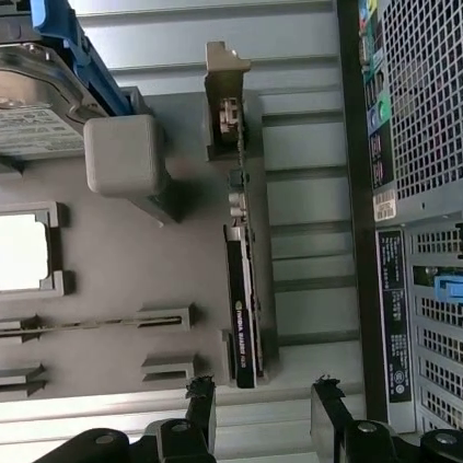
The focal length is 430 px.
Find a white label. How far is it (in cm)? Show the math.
Location: (385, 201)
Opposite edges: (384, 192), (384, 219)
Span in the image = 219 − 192 = 27 px
True span ≈ 1.7 cm
Depth = focal length × true span / span in the image = 430 × 1.7 / 27 = 27.1 cm
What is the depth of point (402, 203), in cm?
24.9
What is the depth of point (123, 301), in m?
0.303
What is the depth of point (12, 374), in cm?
28.5
